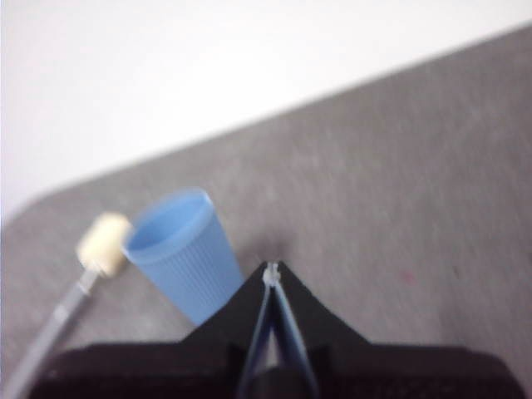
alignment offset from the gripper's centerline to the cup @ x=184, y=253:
left: 3 in; down: 3 in
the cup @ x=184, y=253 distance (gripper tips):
7 in
